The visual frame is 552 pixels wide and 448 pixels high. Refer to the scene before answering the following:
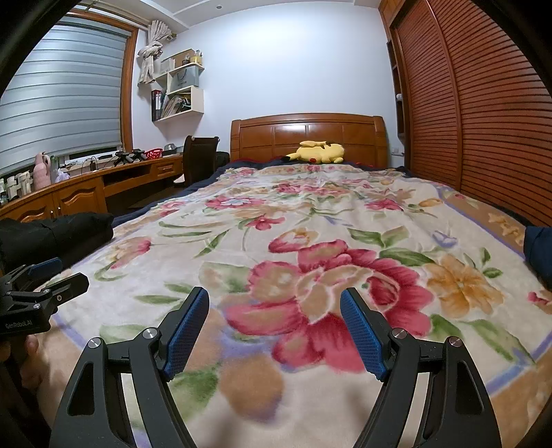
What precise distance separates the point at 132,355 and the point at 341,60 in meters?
2.311

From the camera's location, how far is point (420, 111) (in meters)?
1.014

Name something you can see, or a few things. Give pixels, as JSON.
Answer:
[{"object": "desk", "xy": [79, 192]}]

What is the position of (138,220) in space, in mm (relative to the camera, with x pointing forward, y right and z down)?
(555, -399, -53)

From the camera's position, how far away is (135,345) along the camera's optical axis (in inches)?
2.56

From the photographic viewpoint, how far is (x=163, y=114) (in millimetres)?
1790

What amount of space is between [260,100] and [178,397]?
218.3 centimetres

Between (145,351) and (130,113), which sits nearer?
(145,351)

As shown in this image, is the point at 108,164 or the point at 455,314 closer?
the point at 455,314

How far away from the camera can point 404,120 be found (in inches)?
50.12

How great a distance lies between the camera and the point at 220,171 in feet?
5.288

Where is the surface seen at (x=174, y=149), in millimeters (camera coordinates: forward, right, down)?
(2010, -1049, -939)

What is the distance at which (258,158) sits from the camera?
186.3cm

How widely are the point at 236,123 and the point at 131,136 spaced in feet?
3.366

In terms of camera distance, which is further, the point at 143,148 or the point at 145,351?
the point at 143,148

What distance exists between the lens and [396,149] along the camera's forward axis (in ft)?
5.421

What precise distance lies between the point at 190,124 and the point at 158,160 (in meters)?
0.709

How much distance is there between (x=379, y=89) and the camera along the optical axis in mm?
1489
